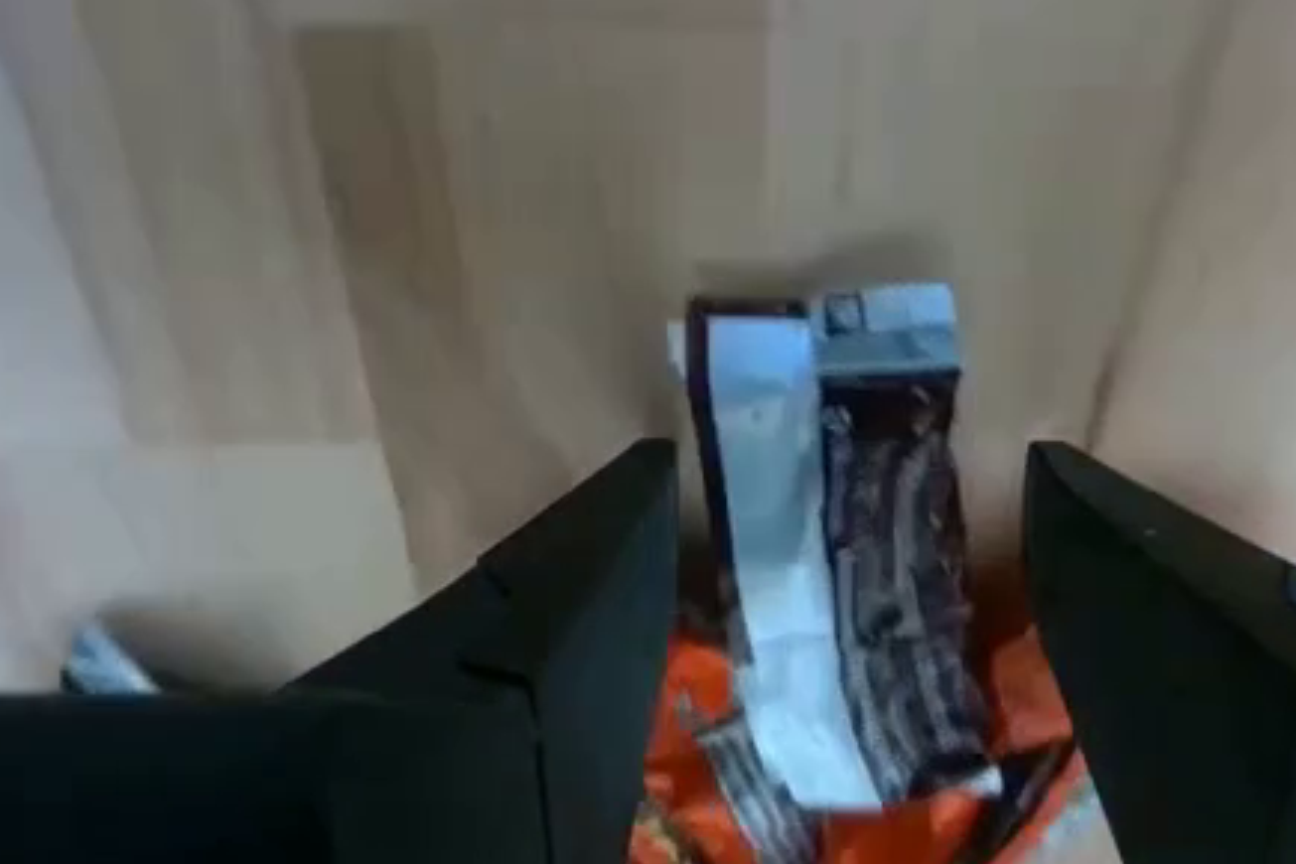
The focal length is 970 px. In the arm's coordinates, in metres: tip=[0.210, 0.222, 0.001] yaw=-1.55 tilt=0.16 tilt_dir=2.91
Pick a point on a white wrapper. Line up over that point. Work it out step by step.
White wrapper: pixel (817, 546)
Where the gripper would land: (874, 495)
Gap right in the image: about -0.007 m
Gap up in the image: about -0.001 m
Image right, in the arm's axes = (cos(yaw), sin(yaw)) = (cos(-1.55), sin(-1.55)) = (0.021, -1.000)
Image up, in the arm's axes = (-sin(yaw), cos(yaw)) = (1.000, 0.021)
Move = gap right * image right + gap up * image up = -0.007 * (0.021, -1.000) + (-0.001) * (1.000, 0.021) = (-0.001, 0.007) m
Goal = tip + move = (0.210, 0.222) + (-0.001, 0.007) = (0.209, 0.229) m
Distance to move = sqrt((-0.001)^2 + 0.007^2) = 0.007 m
Lined up before the move (within 0.02 m)? 0.007 < 0.02, so yes
